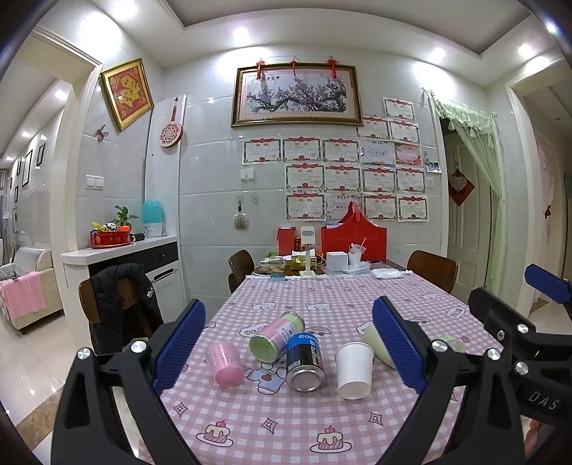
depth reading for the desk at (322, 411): 0.26 m.
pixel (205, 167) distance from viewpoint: 1.53 m.
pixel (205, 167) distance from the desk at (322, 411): 1.65 m.
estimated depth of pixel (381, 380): 0.32 m.
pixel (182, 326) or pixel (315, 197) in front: Pixel (182, 326).
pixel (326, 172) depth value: 1.49 m.
